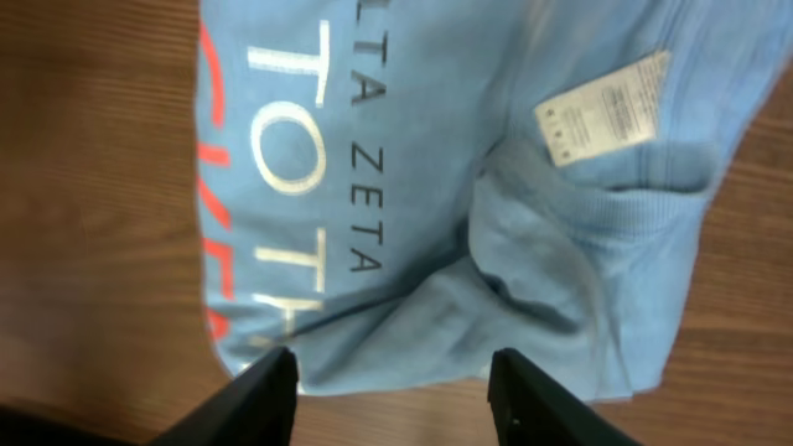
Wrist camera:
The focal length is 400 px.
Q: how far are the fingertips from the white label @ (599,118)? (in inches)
4.6 inches
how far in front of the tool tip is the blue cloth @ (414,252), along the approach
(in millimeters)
84 millimeters
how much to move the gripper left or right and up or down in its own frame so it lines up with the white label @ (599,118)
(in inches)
3.0 inches to the right / 1.8 inches up
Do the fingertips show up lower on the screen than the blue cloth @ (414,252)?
yes
